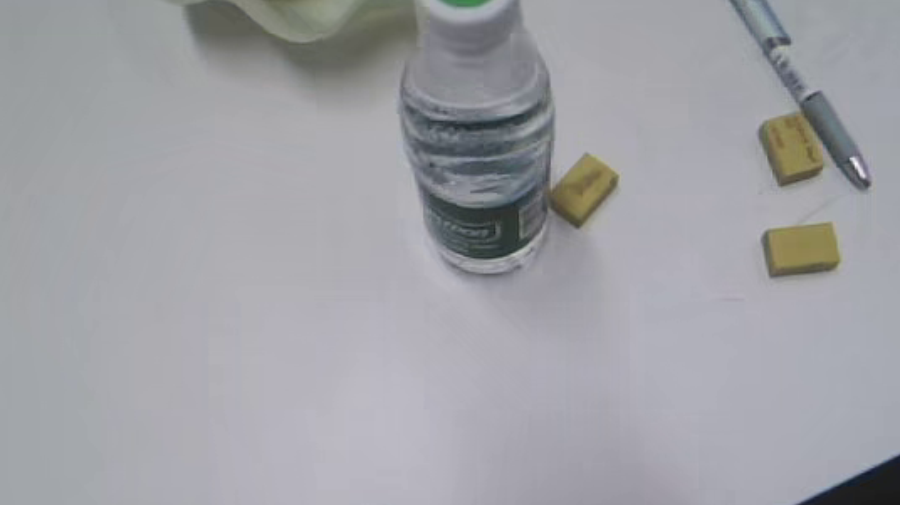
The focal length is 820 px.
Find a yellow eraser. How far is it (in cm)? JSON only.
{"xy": [591, 180], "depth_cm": 39.9}
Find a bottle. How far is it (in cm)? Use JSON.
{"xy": [476, 96], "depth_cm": 27.1}
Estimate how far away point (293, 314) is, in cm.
39.2
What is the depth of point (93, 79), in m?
0.428
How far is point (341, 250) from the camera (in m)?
0.402
